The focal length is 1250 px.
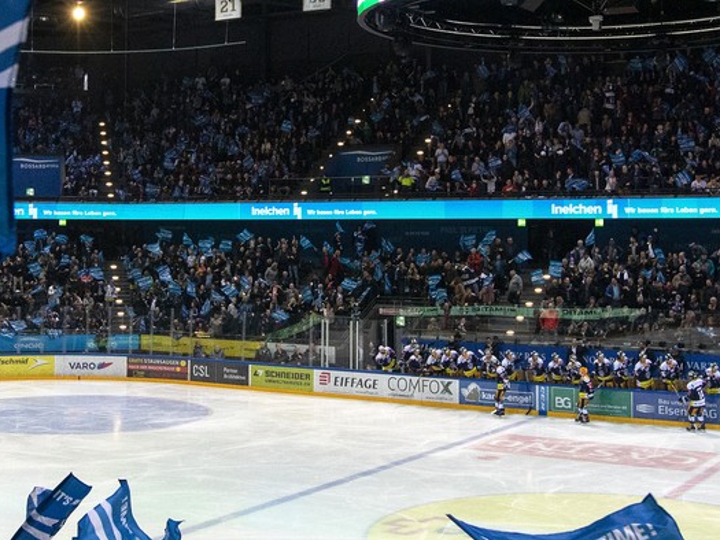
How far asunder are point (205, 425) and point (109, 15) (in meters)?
24.5

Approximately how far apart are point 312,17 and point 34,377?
58.3ft

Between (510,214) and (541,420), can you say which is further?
(510,214)

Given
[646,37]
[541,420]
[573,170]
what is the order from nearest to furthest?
[646,37], [541,420], [573,170]

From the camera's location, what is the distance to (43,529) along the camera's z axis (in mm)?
7420

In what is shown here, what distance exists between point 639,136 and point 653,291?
19.0 ft

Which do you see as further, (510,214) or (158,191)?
(158,191)

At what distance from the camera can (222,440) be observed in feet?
89.2

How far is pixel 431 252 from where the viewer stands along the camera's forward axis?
42467 millimetres

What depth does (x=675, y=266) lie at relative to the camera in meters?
36.3

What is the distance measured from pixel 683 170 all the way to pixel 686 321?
5516 mm

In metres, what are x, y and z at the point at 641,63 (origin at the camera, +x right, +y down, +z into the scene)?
(9.04, -6.64, 41.16)

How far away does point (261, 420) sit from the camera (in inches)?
1221

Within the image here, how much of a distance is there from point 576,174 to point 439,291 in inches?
226

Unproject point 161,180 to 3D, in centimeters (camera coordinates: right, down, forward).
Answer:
(-748, -334, 4648)

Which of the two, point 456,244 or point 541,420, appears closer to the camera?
point 541,420

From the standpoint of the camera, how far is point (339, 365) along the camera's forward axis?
37157mm

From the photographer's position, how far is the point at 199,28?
50.2 meters

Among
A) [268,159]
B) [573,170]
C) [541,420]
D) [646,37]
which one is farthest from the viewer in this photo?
[268,159]

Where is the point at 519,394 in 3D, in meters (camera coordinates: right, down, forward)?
(4.17, 3.30, 33.12)

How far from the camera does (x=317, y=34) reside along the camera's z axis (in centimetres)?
4868

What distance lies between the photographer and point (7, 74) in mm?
2398

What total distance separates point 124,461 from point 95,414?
7912 millimetres
